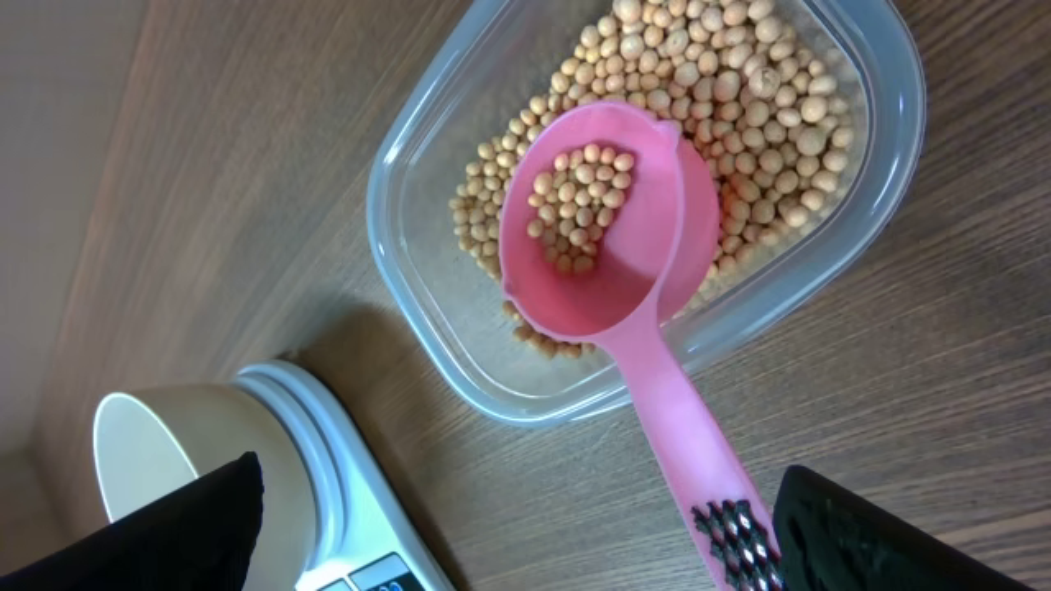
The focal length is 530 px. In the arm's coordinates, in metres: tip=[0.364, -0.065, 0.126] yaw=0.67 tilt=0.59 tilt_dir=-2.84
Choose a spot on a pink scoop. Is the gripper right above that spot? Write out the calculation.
Pink scoop: at (603, 306)
Spot straight below the gripper: (635, 383)
Offset right in the picture ≈ -0.025 m
Offset up in the picture ≈ 0.010 m
Picture right, in the arm's axes = (cos(yaw), sin(yaw)) = (cos(0.67), sin(0.67)) = (0.784, 0.621)
Picture up, in the arm's axes = (-sin(yaw), cos(yaw)) = (-0.621, 0.784)
Move = offset right * picture right + offset up * picture up = -0.025 * (0.784, 0.621) + 0.010 * (-0.621, 0.784) = (-0.026, -0.008) m
Target = tip + move = (0.364, -0.065) + (-0.026, -0.008) = (0.338, -0.073) m
Distance to move = sqrt((-0.026)^2 + (-0.008)^2) = 0.027 m
Lined up (within 0.02 m)? 0.027 >= 0.02, so no
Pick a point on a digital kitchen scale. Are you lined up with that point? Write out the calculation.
Digital kitchen scale: at (370, 557)
Spot straight below the gripper: (635, 383)
Offset right in the picture ≈ -0.189 m
Offset up in the picture ≈ -0.184 m
Picture right, in the arm's axes = (cos(yaw), sin(yaw)) = (cos(0.67), sin(0.67)) = (0.784, 0.621)
Picture up, in the arm's axes = (-sin(yaw), cos(yaw)) = (-0.621, 0.784)
Move = offset right * picture right + offset up * picture up = -0.189 * (0.784, 0.621) + (-0.184) * (-0.621, 0.784) = (-0.034, -0.262) m
Target = tip + move = (0.364, -0.065) + (-0.034, -0.262) = (0.330, -0.327) m
Distance to move = sqrt((-0.034)^2 + (-0.262)^2) = 0.264 m
Lined up (within 0.02 m)? 0.264 >= 0.02, so no
